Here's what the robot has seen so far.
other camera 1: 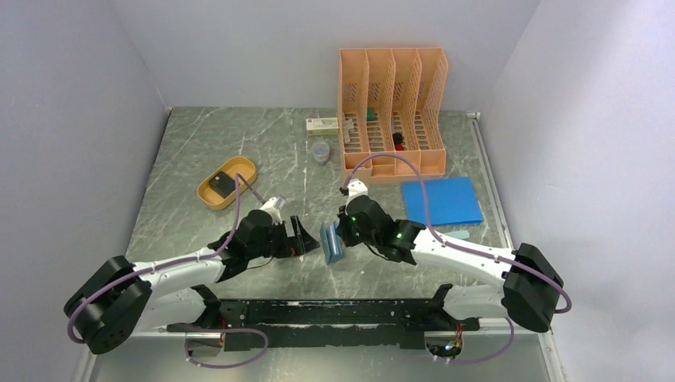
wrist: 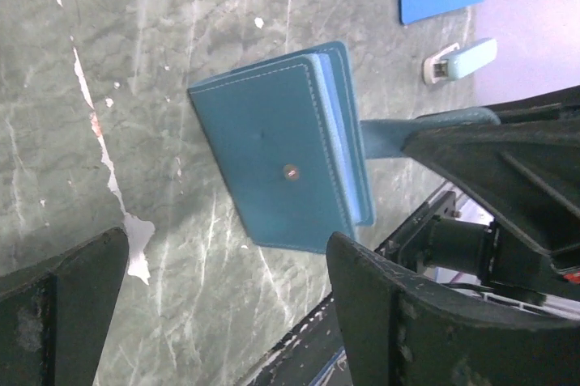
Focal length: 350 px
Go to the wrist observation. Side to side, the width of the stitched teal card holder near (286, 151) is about 79 mm.
